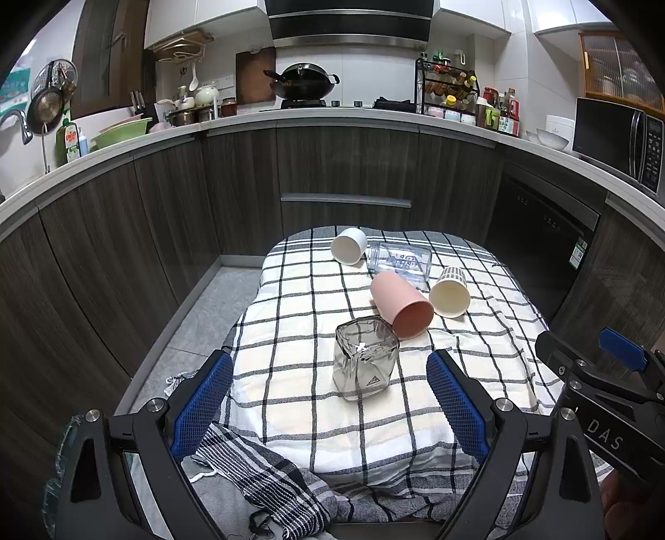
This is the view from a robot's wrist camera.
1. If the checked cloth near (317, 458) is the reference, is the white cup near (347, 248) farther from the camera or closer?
farther
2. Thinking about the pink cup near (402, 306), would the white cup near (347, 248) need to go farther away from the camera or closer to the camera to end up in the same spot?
closer
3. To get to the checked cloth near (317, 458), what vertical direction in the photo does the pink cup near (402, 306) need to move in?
down
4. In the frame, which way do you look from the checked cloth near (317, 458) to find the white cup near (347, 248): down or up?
up
